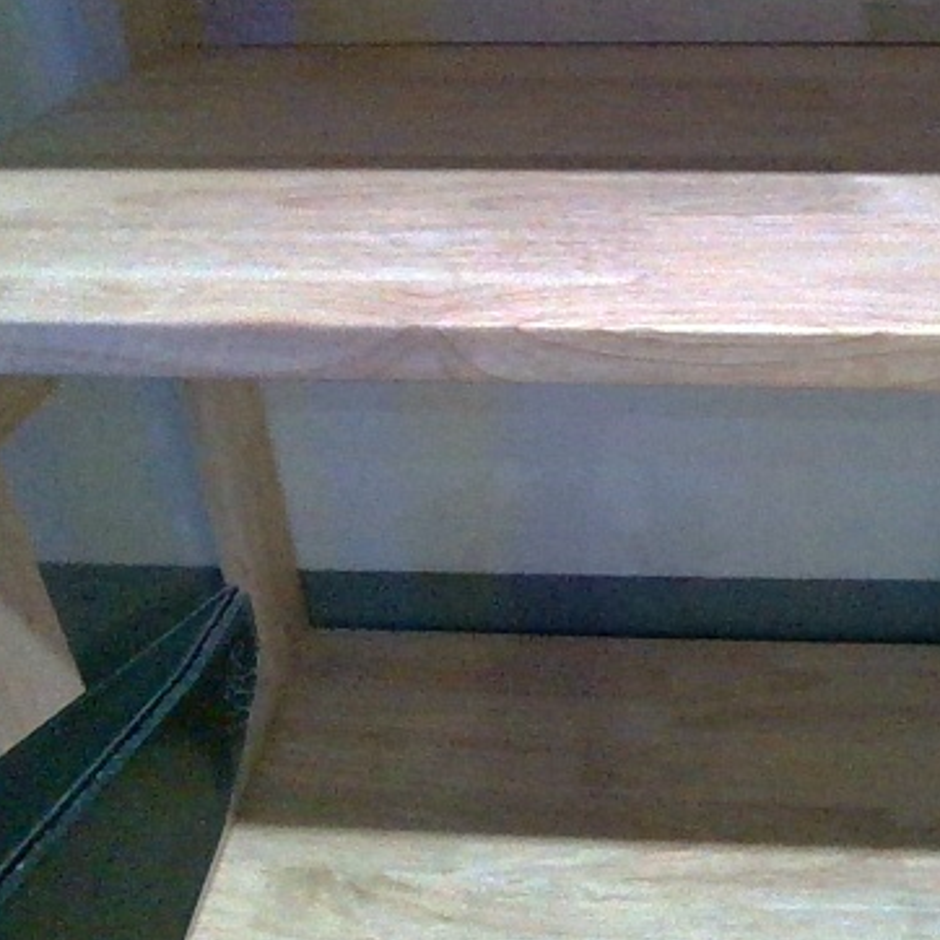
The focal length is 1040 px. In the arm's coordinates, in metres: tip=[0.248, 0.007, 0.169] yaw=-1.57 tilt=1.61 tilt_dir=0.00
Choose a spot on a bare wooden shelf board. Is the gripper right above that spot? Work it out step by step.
Bare wooden shelf board: at (614, 268)
Going straight down, the gripper lands at: (665, 935)
Offset right in the picture ≈ -0.002 m
Offset up in the picture ≈ 0.182 m
Picture right, in the arm's axes = (cos(yaw), sin(yaw)) = (cos(-1.57), sin(-1.57)) = (0.001, -1.000)
Picture up, in the arm's axes = (-sin(yaw), cos(yaw)) = (1.000, 0.001)
Move = offset right * picture right + offset up * picture up = -0.002 * (0.001, -1.000) + 0.182 * (1.000, 0.001) = (0.182, 0.002) m
Target = tip + move = (0.248, 0.007) + (0.182, 0.002) = (0.430, 0.009) m
Distance to move = sqrt(0.182^2 + 0.002^2) = 0.182 m
Lined up (within 0.02 m)? 0.182 >= 0.02, so no
